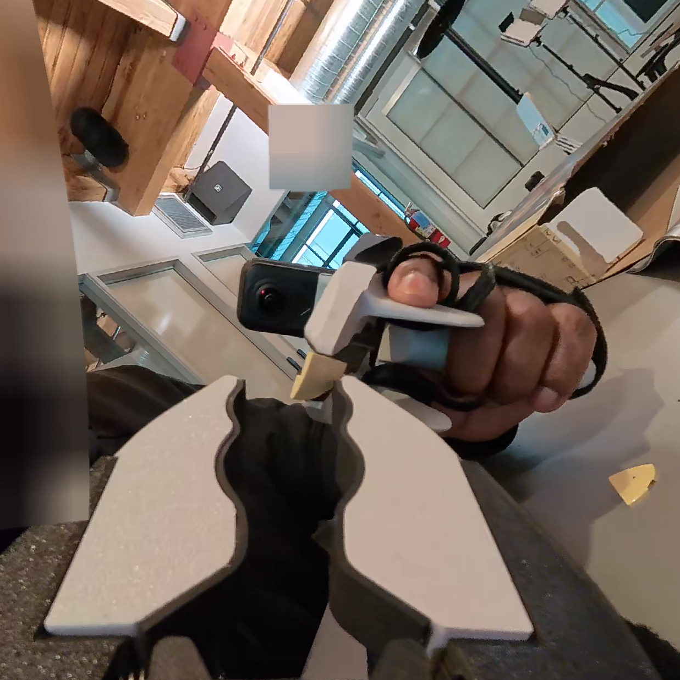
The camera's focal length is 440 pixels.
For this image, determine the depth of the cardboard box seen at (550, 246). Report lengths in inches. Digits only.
17.4

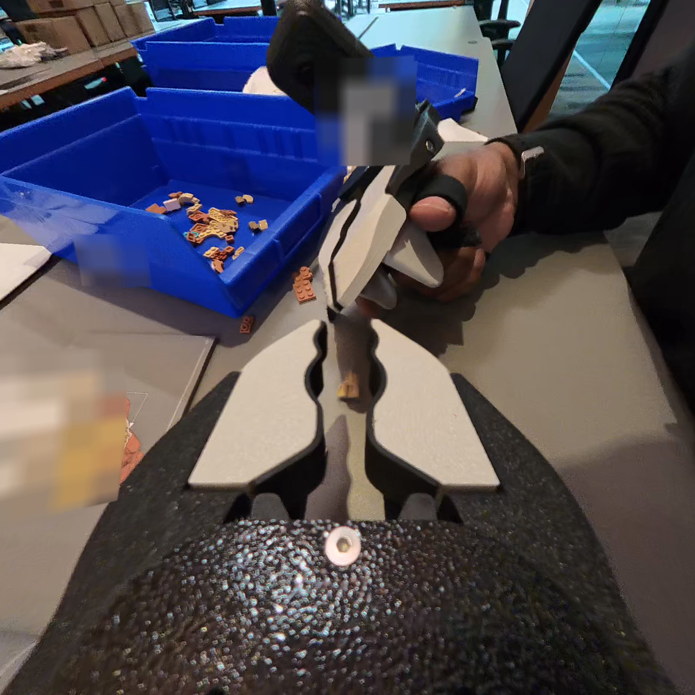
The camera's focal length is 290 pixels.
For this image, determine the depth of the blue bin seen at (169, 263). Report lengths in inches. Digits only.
8.4

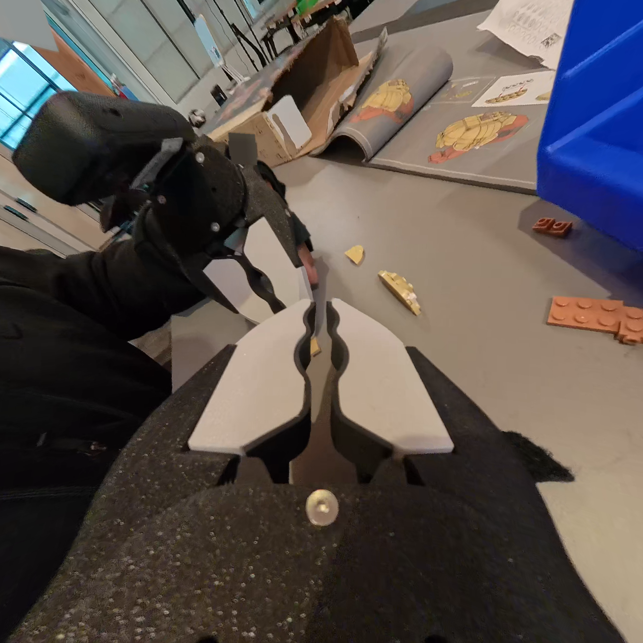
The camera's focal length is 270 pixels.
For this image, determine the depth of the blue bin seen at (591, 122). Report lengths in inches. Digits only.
4.7

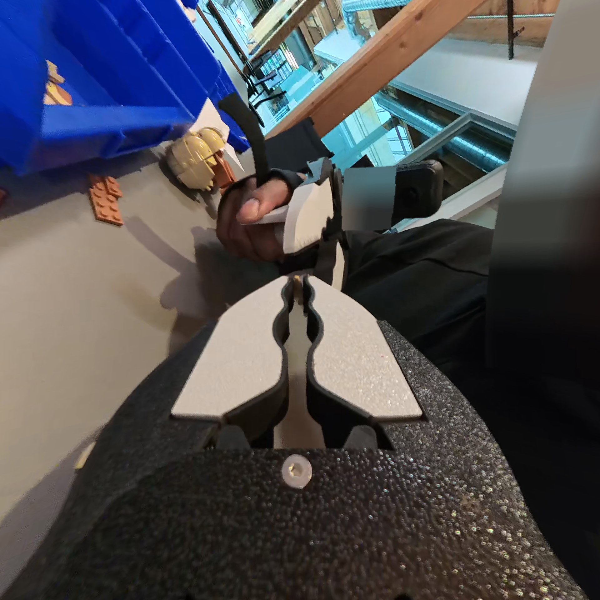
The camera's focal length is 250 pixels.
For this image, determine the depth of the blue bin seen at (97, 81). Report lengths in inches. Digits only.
9.3

